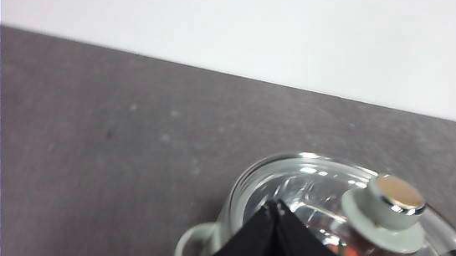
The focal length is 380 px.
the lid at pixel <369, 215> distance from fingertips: 17.5 cm
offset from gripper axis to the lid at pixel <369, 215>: 7.2 cm to the right; 8.6 cm down
